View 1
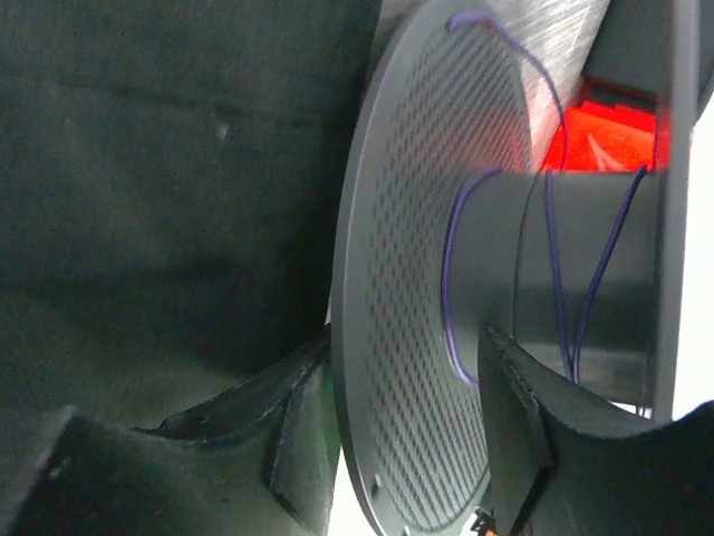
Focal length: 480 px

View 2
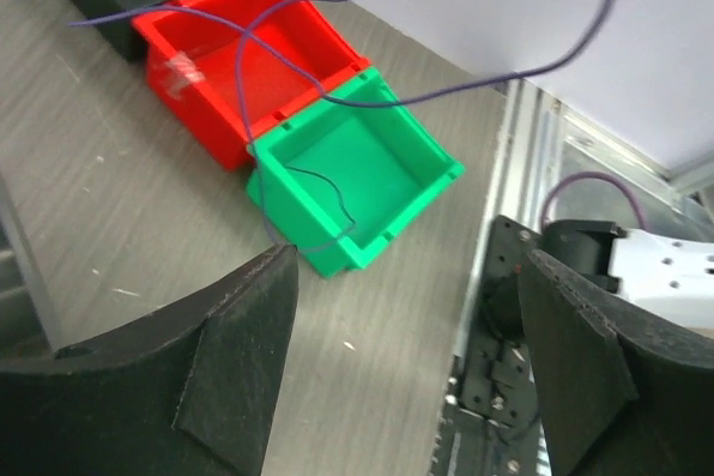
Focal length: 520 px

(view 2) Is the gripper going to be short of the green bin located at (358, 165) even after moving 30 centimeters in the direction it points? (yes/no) No
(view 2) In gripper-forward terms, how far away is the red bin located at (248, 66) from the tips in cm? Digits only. 31.8
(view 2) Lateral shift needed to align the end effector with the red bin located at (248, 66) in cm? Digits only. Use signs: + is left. 15.2
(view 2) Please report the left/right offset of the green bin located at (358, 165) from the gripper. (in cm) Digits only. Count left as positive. 5.1
